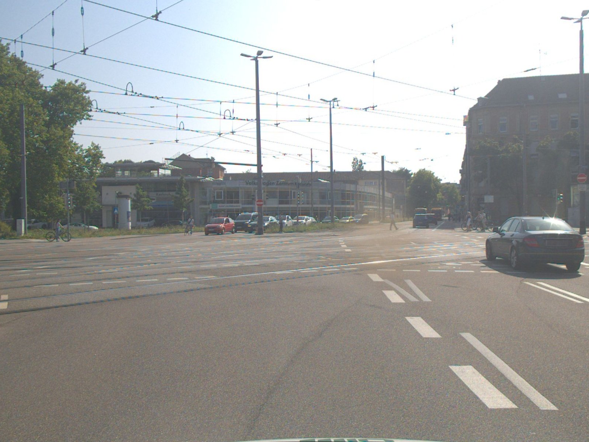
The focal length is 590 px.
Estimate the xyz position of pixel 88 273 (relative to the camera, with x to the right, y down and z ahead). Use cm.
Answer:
(-561, 136, 1639)

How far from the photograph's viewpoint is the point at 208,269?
1689cm

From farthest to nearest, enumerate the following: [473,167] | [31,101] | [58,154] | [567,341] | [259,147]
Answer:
[473,167] > [58,154] > [31,101] > [259,147] > [567,341]

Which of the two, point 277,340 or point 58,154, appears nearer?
point 277,340

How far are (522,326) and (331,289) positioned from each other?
4.52 m

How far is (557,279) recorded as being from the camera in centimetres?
1400

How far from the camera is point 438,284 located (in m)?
13.0

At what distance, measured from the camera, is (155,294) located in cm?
1170

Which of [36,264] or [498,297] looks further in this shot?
[36,264]

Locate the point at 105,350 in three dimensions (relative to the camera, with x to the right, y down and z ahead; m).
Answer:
(-2.17, 1.43, 6.95)

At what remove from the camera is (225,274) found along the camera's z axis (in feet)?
50.7

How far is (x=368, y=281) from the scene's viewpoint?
1356 cm

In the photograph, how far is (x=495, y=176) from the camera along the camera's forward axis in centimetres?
7420

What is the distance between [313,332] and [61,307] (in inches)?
183

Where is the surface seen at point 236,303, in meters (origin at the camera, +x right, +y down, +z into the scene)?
(-1.00, 1.38, 10.42)

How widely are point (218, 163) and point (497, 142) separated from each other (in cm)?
3945

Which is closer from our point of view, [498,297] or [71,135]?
[498,297]

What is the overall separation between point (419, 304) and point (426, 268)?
6.05 metres

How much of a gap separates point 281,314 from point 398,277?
219 inches

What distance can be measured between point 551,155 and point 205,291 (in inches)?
2640

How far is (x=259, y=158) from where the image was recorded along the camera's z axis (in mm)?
47791

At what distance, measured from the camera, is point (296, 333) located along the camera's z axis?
792 cm

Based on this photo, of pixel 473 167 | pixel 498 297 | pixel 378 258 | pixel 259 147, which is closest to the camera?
pixel 498 297
